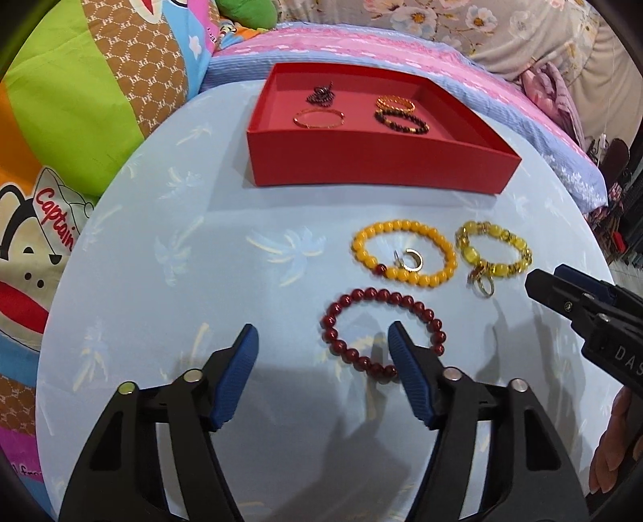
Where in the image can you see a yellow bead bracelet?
[466, 251]

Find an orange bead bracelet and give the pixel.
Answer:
(434, 241)

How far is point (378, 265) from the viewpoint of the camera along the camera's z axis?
0.488ft

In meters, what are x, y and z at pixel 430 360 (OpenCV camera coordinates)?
(0.041, 0.038, 0.082)

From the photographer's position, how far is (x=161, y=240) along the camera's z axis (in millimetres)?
153

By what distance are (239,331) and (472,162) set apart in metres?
0.214

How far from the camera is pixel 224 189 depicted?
0.597ft

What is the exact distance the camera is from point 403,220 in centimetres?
16.9

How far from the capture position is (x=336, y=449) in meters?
0.096

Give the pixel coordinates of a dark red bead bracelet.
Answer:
(333,317)

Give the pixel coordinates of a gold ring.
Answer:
(410, 259)

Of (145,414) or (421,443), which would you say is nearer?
(145,414)

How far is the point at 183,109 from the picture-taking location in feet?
0.911

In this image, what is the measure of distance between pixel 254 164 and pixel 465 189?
0.184 m

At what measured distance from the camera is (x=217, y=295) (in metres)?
0.136

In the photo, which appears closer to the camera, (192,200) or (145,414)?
(145,414)

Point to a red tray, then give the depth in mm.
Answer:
(377, 162), 170 mm

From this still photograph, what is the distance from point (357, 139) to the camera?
0.497ft

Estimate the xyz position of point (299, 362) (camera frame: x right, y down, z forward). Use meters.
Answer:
(-0.011, 0.053, 0.120)

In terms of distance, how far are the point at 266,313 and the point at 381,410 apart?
3.22 inches

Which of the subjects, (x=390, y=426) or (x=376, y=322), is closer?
(x=390, y=426)

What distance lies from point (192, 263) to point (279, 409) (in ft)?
0.341
